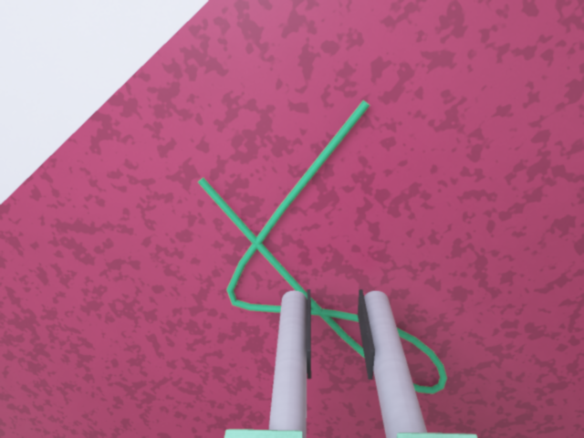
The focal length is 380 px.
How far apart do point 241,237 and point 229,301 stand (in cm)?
3.8

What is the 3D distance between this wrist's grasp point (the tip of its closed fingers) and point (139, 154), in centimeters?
10.7

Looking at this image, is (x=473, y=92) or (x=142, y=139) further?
(x=142, y=139)

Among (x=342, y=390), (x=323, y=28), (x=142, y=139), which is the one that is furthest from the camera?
(x=342, y=390)

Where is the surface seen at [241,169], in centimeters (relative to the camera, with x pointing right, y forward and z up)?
(-2.2, 16.7, 2.2)

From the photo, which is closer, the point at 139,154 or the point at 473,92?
the point at 473,92

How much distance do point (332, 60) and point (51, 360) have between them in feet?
0.748

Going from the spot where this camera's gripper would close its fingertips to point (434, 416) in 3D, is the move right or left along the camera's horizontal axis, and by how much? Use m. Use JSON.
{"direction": "right", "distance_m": 0.061}

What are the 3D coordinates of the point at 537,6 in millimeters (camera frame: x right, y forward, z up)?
(84, 132, 73)

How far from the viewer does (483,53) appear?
13.9cm

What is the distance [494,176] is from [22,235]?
0.222 meters

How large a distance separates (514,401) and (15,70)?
0.284 meters

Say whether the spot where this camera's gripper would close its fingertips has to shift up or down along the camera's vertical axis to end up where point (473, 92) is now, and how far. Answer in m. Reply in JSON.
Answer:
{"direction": "up", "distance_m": 0.084}

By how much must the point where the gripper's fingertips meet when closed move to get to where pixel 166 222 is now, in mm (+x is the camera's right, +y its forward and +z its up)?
(-77, 14, 34)

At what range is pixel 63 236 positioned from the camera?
0.191 metres

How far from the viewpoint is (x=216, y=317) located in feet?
0.659

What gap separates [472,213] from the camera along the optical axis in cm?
16.4

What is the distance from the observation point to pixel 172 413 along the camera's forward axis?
23.5 centimetres

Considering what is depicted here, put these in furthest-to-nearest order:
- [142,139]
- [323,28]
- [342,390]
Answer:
1. [342,390]
2. [142,139]
3. [323,28]

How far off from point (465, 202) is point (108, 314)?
188 mm

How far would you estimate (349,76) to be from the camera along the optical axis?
14.7 cm

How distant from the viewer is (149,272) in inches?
7.63

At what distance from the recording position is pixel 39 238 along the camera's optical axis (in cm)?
19.3

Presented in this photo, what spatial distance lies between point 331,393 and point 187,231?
120 millimetres

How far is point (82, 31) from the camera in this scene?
0.496 feet

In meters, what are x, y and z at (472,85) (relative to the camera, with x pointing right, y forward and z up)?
(0.067, 0.144, 0.050)
